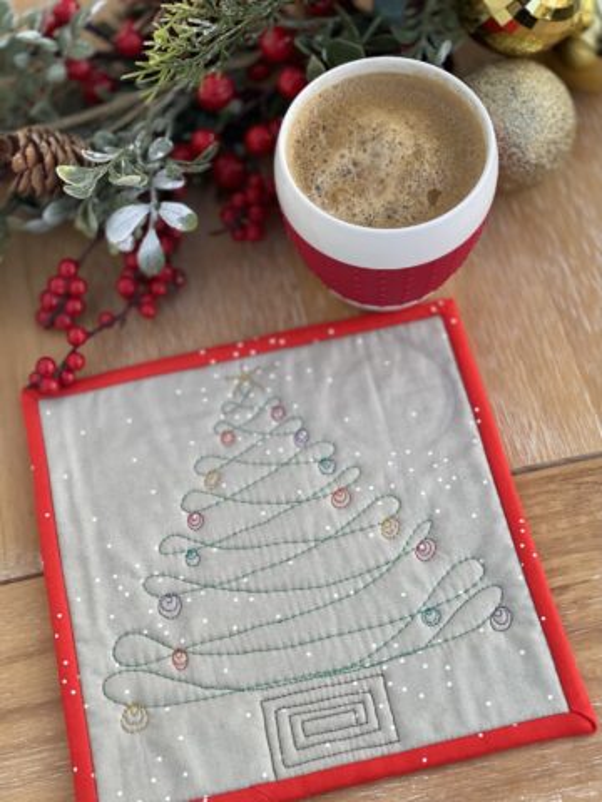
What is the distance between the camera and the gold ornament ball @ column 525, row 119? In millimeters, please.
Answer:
680 mm or so.
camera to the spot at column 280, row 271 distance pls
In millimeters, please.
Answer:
712 mm from the camera.
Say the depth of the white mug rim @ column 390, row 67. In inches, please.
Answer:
25.4 in, roughly.
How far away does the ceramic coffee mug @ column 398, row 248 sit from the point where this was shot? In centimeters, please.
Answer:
Its depth is about 62.2 cm.
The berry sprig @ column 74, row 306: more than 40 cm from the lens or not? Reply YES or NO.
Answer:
YES.
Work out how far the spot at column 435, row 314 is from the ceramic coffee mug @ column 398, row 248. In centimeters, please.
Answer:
I get 7.2 cm.
